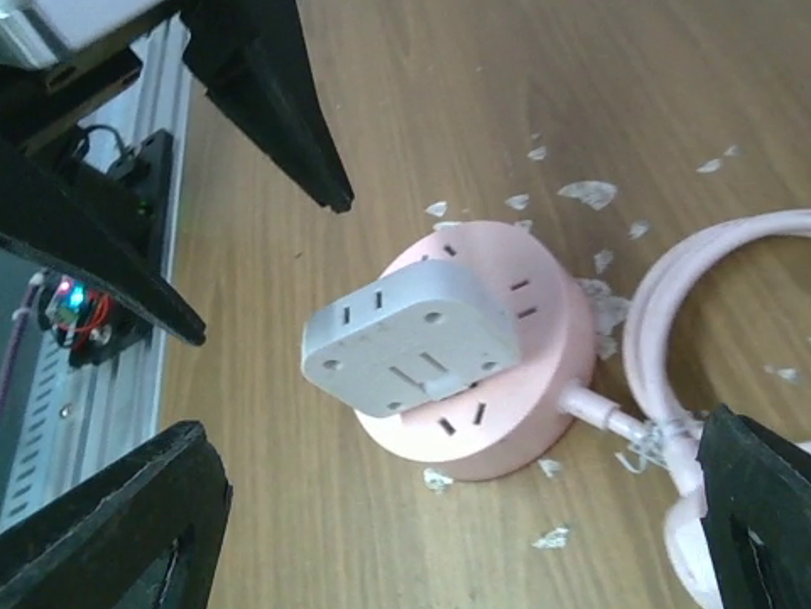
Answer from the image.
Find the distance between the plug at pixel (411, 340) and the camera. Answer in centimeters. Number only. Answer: 21
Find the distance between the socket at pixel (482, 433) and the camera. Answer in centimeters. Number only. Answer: 23
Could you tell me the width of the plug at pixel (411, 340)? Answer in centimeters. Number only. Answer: 7
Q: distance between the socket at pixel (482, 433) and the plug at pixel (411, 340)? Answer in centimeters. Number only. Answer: 5
